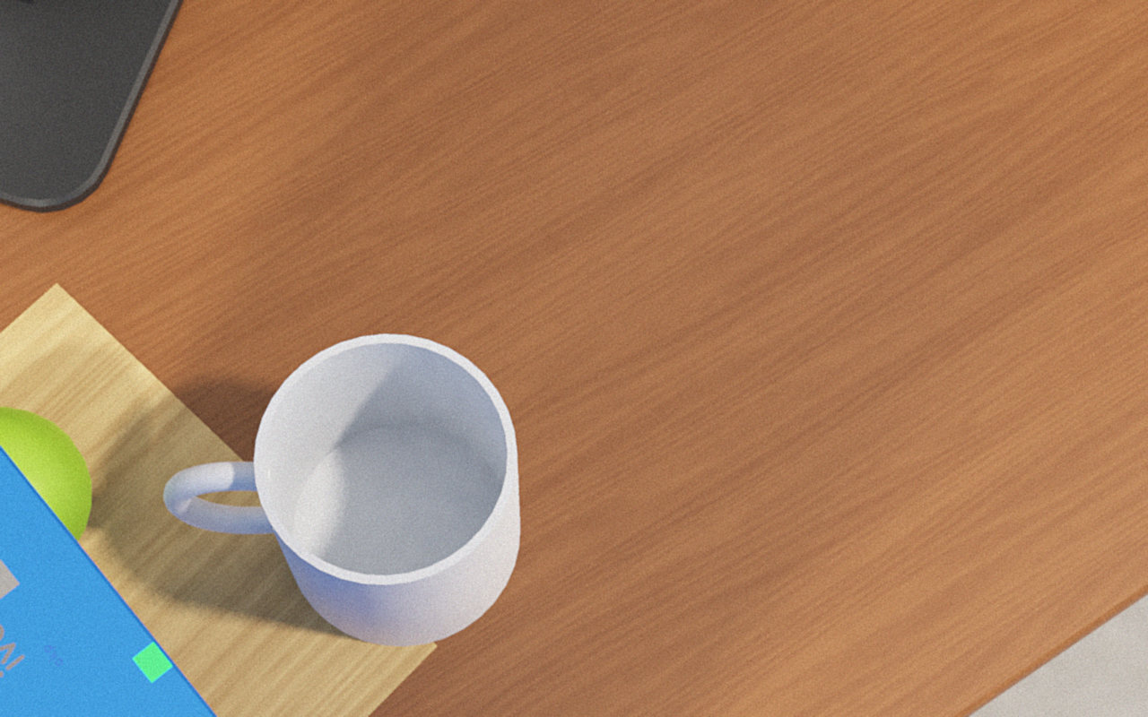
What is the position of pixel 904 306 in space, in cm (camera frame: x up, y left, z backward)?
(2.0, -12.9, -83.4)

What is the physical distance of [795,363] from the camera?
825 mm

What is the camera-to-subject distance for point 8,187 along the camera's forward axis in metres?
0.836

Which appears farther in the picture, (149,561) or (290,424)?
(149,561)

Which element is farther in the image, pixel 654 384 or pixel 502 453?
pixel 654 384

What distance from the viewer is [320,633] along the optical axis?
2.579 ft

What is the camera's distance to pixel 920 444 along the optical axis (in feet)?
2.673

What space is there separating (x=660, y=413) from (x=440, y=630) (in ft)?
0.397

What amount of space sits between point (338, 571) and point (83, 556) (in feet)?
0.747

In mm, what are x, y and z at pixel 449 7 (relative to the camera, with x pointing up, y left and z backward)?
(145, 51, -877)

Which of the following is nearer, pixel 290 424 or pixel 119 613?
pixel 119 613

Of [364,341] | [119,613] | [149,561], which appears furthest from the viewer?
[149,561]

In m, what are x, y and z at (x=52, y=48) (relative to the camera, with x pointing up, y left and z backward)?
(0.125, 0.210, -0.857)

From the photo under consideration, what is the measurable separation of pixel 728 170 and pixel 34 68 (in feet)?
0.923

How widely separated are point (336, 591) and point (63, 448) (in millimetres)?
120

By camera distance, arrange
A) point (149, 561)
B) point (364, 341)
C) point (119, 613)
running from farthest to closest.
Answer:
point (149, 561) > point (364, 341) > point (119, 613)

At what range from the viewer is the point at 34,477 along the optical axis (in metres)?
0.748

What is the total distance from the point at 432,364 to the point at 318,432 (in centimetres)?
6.4

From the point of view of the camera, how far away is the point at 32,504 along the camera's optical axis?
0.478 meters

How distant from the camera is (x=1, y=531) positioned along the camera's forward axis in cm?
47.6

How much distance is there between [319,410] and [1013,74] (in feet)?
1.052

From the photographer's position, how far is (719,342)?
0.828 meters

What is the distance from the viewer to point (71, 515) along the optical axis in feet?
2.488
